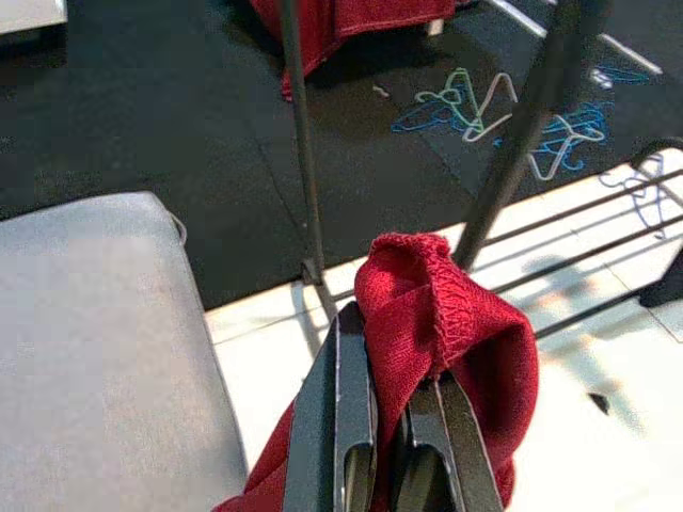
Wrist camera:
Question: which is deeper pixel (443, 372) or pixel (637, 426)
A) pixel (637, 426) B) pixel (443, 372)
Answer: A

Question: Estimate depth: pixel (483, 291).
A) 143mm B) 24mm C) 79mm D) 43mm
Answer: C

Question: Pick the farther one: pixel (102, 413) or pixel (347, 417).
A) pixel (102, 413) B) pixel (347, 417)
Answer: A

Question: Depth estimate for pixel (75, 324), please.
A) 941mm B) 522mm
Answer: B

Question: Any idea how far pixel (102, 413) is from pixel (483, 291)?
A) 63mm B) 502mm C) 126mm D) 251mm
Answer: B

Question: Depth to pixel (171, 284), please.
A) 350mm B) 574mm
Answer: B

